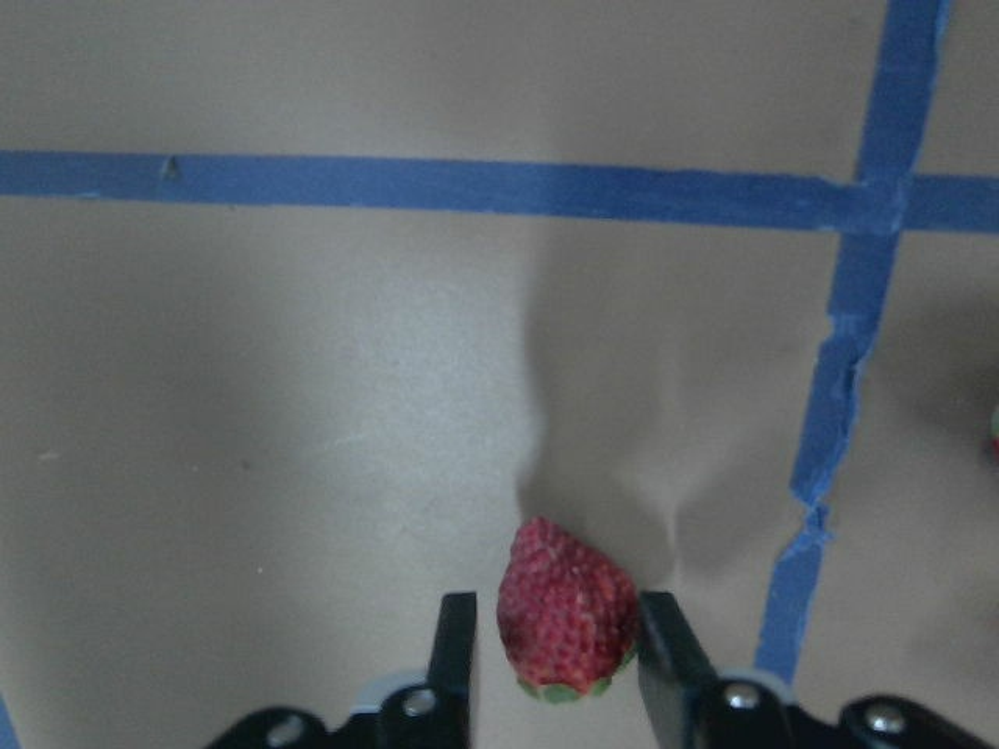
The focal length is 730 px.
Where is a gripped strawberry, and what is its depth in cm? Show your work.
Position in the image: (567, 609)
Edges: (544, 698), (587, 546)
Apparent size = √((587 − 544)² + (698 − 546)²) = 158 px
True size ≈ 3.2 cm
Depth = focal length × true size / apparent size = 730 × 3.2 / 158 = 14.8 cm
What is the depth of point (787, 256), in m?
0.133
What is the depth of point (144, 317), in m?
0.165
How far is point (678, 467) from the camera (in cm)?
15.4
